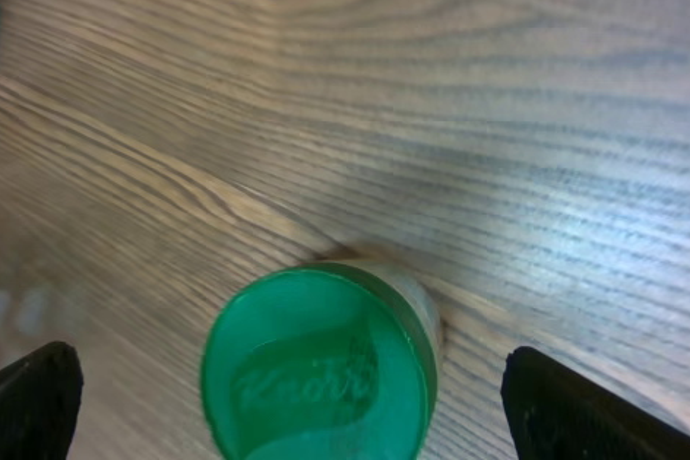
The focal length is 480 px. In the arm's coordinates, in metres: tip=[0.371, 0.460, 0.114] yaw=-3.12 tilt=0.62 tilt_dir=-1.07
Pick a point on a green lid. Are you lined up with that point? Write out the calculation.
Green lid: pixel (320, 365)
Where the gripper would land if lowered vertically: (332, 341)
Error right in the image: about -0.003 m
Error up in the image: about -0.007 m
Image right, in the arm's axes = (cos(yaw), sin(yaw)) = (cos(-3.12), sin(-3.12)) = (-1.000, -0.022)
Image up, in the arm's axes = (-sin(yaw), cos(yaw)) = (0.022, -1.000)
Move = error right * image right + error up * image up = -0.003 * (-1.000, -0.022) + (-0.007) * (0.022, -1.000) = (0.003, 0.007) m
Goal = tip + move = (0.371, 0.460) + (0.003, 0.007) = (0.374, 0.467) m
Length of the move = sqrt(0.003^2 + 0.007^2) = 0.008 m
Lined up (within 0.02 m)? 0.008 < 0.02, so yes
